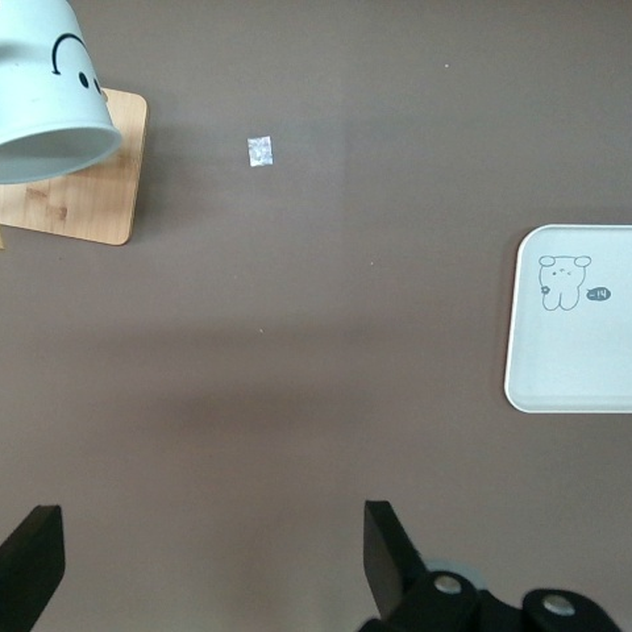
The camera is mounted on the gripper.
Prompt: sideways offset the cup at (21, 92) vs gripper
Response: left 11.3 centimeters

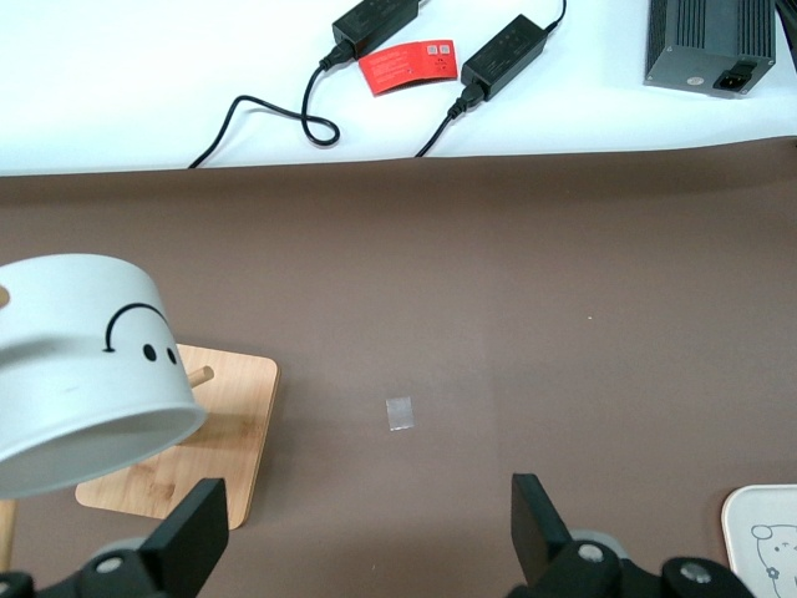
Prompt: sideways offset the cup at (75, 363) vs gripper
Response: left 12.8 centimeters

